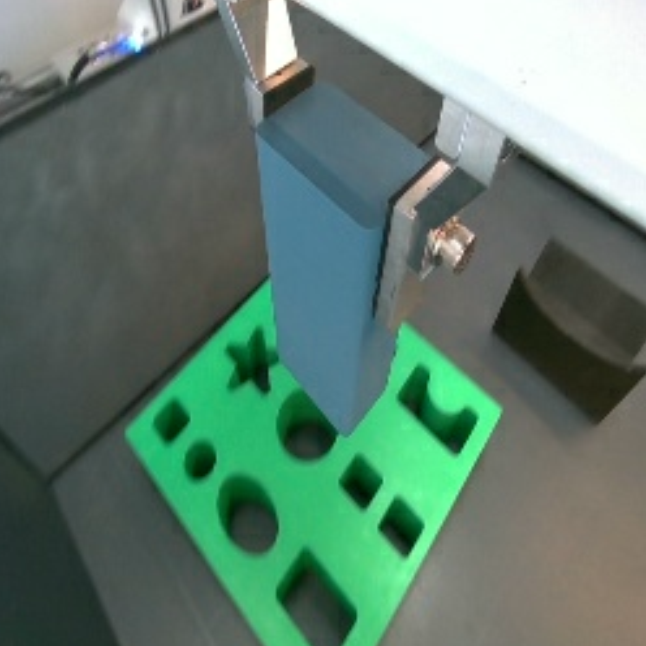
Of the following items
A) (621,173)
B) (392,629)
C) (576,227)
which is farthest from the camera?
(576,227)

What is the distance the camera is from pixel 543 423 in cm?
40.2

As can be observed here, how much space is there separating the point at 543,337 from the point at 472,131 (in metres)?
0.36

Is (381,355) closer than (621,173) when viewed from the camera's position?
No

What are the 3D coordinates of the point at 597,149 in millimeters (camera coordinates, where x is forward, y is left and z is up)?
(62, -41, 19)

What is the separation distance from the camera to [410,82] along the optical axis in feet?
1.87

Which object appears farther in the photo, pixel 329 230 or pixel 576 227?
pixel 576 227

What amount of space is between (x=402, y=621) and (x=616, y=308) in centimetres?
32.9

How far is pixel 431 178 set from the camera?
0.375 feet

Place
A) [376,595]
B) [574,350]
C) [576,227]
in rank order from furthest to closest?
[576,227] > [574,350] > [376,595]

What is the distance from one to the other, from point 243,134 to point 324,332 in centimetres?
34.2

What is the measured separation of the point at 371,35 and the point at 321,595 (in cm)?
32.6

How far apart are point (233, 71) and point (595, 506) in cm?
47.8

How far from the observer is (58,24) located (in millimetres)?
716

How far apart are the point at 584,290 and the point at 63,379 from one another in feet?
1.76

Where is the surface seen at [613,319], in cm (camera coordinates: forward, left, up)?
(43.6, -30.6, 0.3)

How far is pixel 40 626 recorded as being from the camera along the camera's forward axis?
0.862ft

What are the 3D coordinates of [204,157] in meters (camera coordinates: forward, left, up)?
(0.430, 0.126, 0.132)

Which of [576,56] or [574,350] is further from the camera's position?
[574,350]

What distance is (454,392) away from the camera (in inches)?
14.19

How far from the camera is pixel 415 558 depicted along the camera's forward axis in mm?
298

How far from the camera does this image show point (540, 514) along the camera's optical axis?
362 mm

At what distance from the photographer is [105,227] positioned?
38.3cm
